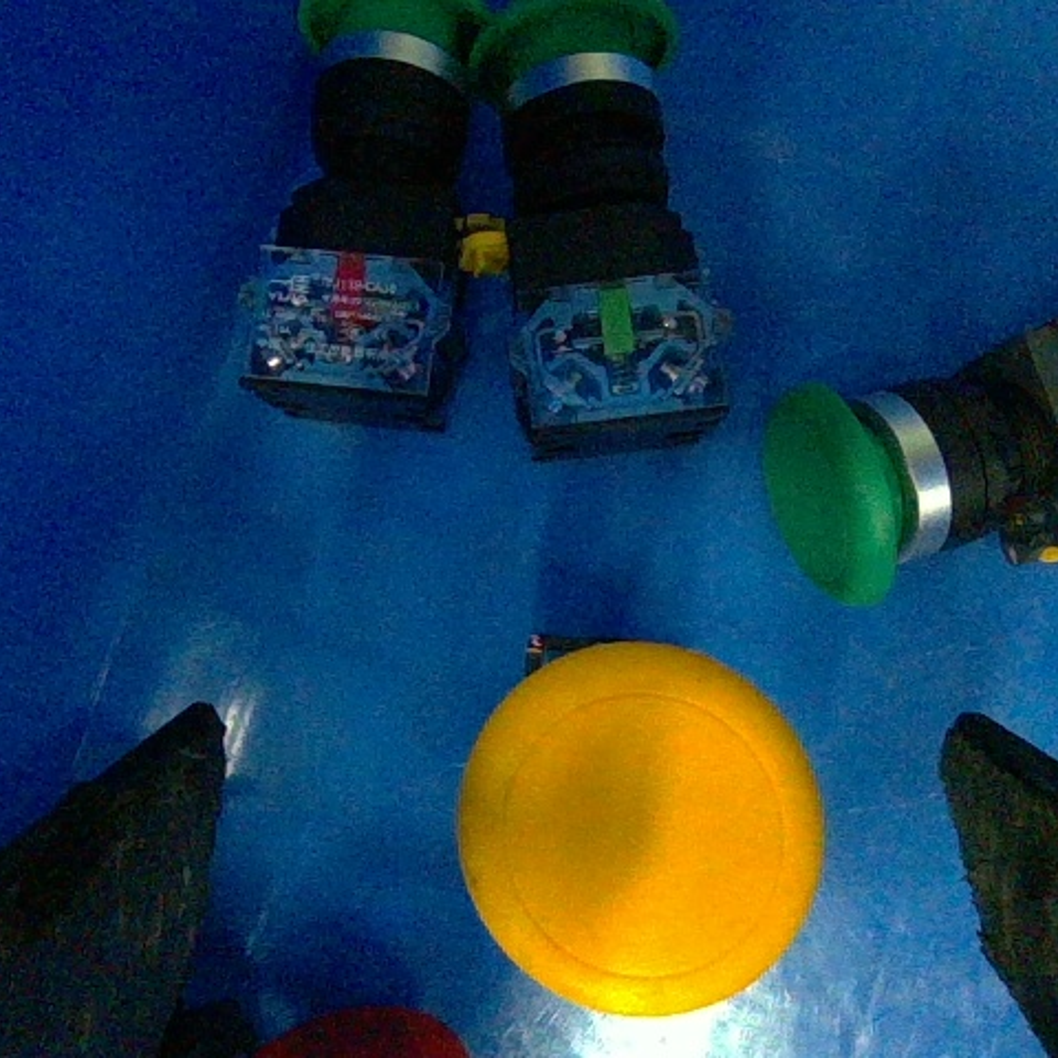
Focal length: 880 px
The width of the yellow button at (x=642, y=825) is 3.7 cm.
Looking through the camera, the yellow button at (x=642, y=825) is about 8.8 cm away.
